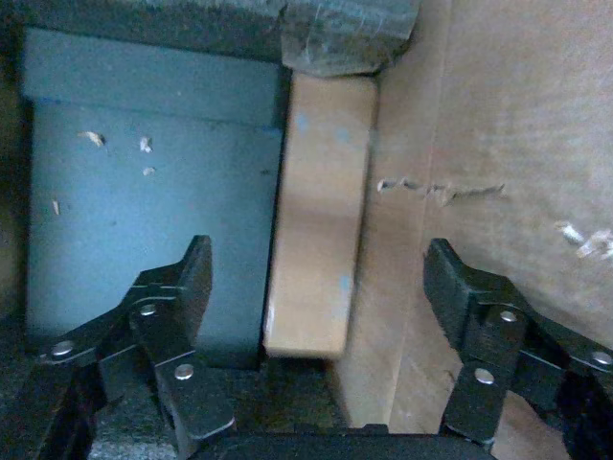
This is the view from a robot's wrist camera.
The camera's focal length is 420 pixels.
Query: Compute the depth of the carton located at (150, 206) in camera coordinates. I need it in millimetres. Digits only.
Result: 309
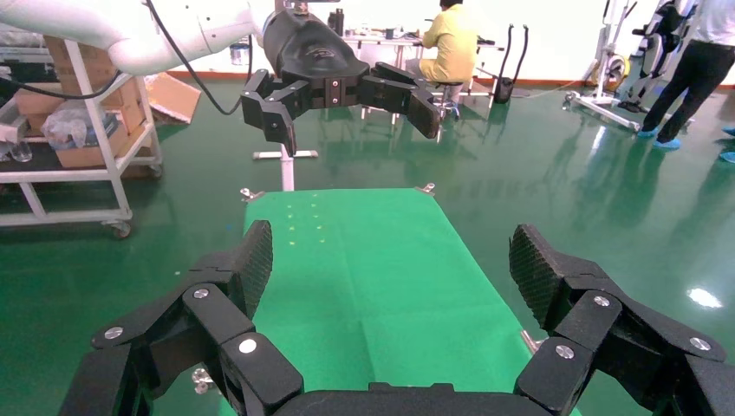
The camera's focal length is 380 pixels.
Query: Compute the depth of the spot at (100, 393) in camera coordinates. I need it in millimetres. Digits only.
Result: 72
